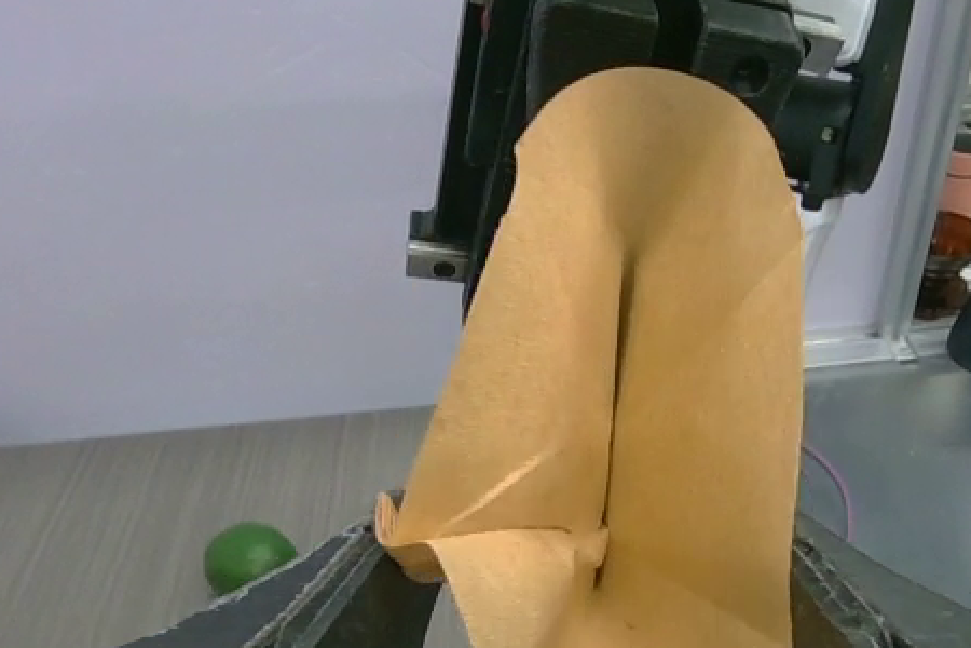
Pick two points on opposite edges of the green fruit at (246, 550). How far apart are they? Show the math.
True span ~ 6.4 cm
Opposite edges: (205, 572), (280, 534)
Span in pixels = sqrt((280 - 205)**2 + (572 - 534)**2) = 84 px
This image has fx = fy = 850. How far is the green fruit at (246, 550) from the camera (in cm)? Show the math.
Distance = focal length * true span / span in pixels = 850 * 6.4 / 84 = 64.8 cm
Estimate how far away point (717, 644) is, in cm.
11.7
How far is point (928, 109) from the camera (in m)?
0.769
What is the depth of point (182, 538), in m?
0.761
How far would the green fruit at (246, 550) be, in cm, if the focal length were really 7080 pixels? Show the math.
Distance = focal length * true span / span in pixels = 7080 * 6.4 / 84 = 539.4 cm
